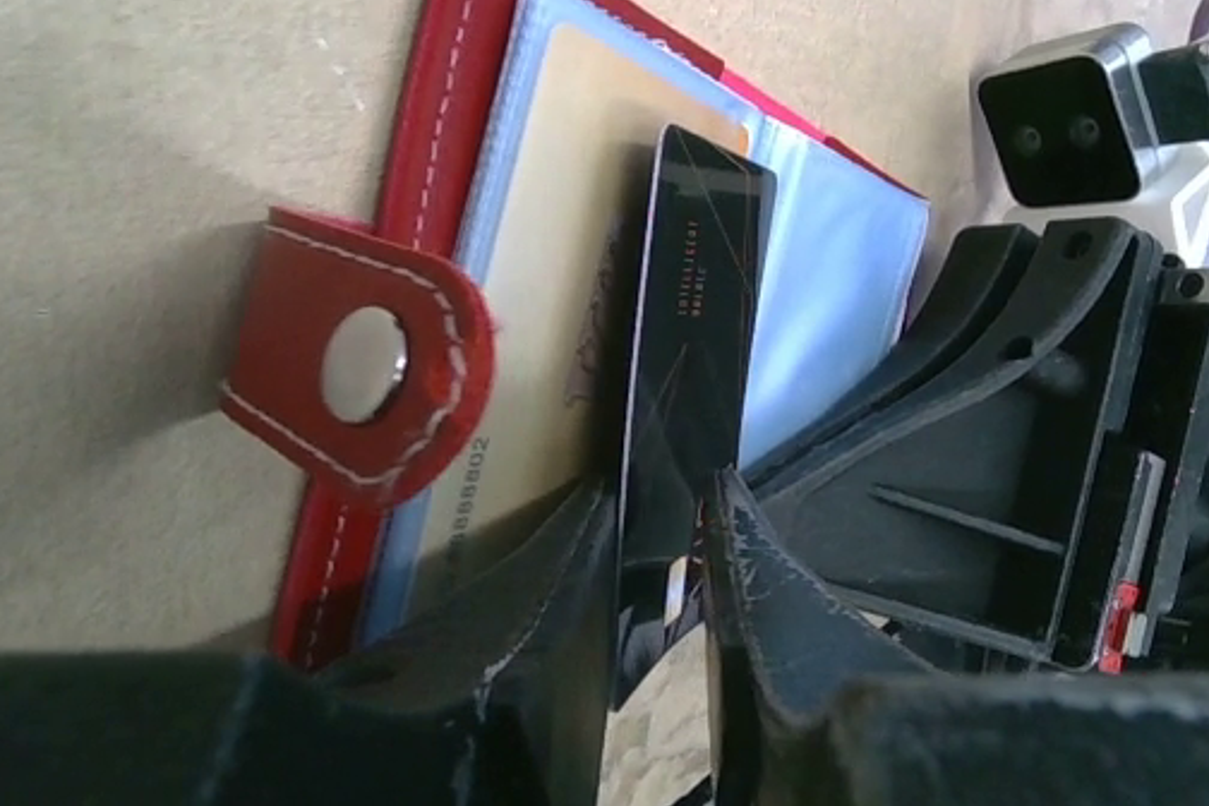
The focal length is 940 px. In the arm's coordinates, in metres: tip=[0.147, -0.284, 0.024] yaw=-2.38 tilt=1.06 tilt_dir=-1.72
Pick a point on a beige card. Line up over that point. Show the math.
Beige card: at (564, 231)
Where the gripper would land: (648, 487)
Error right in the picture ≈ -0.011 m
Error up in the picture ≈ 0.042 m
Picture right, in the arm's axes = (cos(yaw), sin(yaw)) = (cos(-2.38), sin(-2.38)) = (-0.724, -0.690)
Picture up, in the arm's axes = (-sin(yaw), cos(yaw)) = (0.690, -0.724)
Move = error right * picture right + error up * picture up = -0.011 * (-0.724, -0.690) + 0.042 * (0.690, -0.724) = (0.037, -0.023) m
New position = tip + move = (0.147, -0.284) + (0.037, -0.023) = (0.184, -0.307) m
Distance to move = sqrt(0.037^2 + (-0.023)^2) = 0.044 m
Already lined up (within 0.02 m)? 0.044 >= 0.02, so no
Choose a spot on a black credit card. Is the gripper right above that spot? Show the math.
Black credit card: at (701, 303)
Where the gripper would land: (648, 487)
Error right in the picture ≈ 0.014 m
Error up in the picture ≈ 0.028 m
Picture right, in the arm's axes = (cos(yaw), sin(yaw)) = (cos(-2.38), sin(-2.38)) = (-0.724, -0.690)
Picture up, in the arm's axes = (-sin(yaw), cos(yaw)) = (0.690, -0.724)
Move = error right * picture right + error up * picture up = 0.014 * (-0.724, -0.690) + 0.028 * (0.690, -0.724) = (0.009, -0.030) m
New position = tip + move = (0.147, -0.284) + (0.009, -0.030) = (0.156, -0.314) m
Distance to move = sqrt(0.009^2 + (-0.030)^2) = 0.031 m
Lined up (within 0.02 m)? 0.031 >= 0.02, so no
